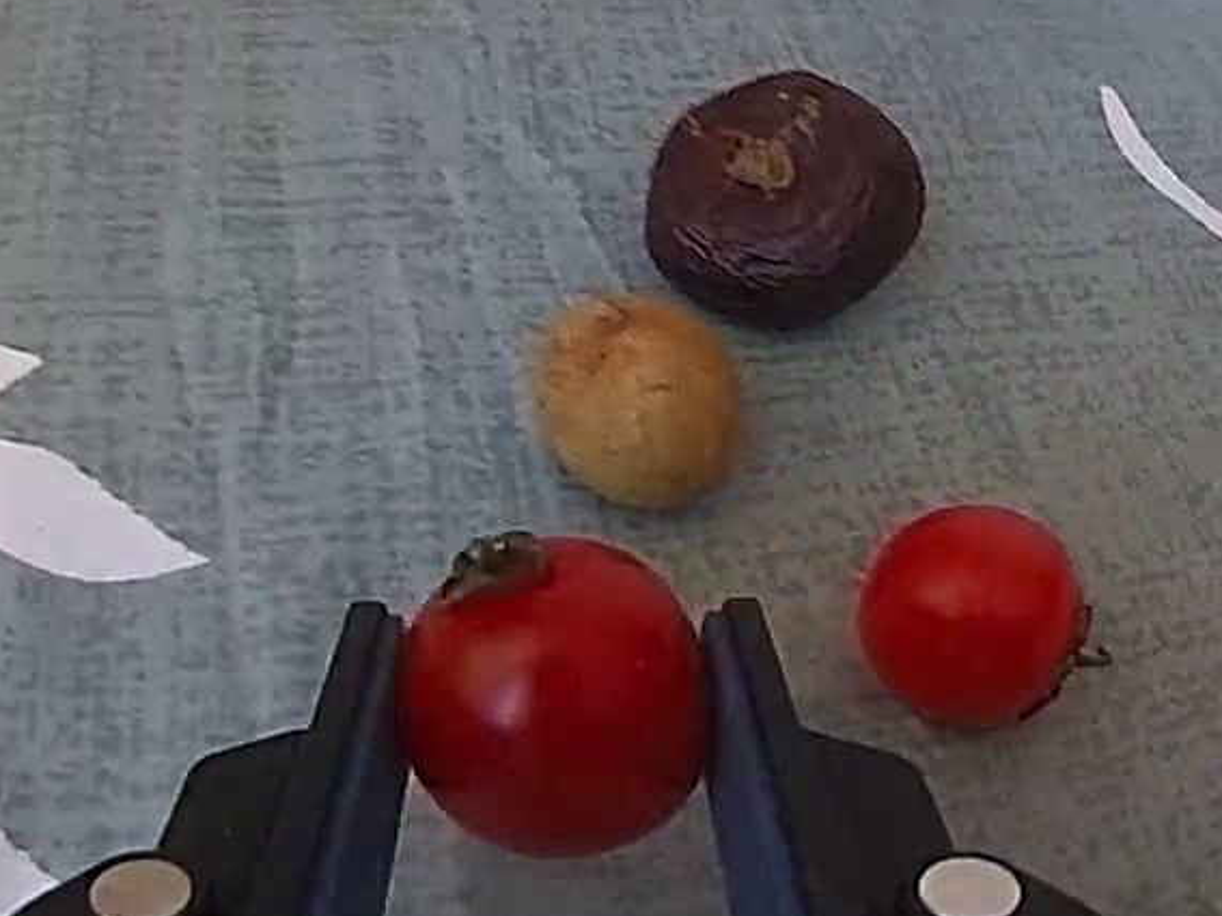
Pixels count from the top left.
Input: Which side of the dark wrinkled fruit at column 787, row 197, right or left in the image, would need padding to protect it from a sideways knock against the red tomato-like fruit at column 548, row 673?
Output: left
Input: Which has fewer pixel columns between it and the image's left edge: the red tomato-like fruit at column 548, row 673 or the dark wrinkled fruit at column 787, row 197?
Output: the red tomato-like fruit
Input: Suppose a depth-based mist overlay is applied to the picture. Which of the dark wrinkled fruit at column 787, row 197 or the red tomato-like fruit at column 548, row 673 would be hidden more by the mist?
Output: the dark wrinkled fruit
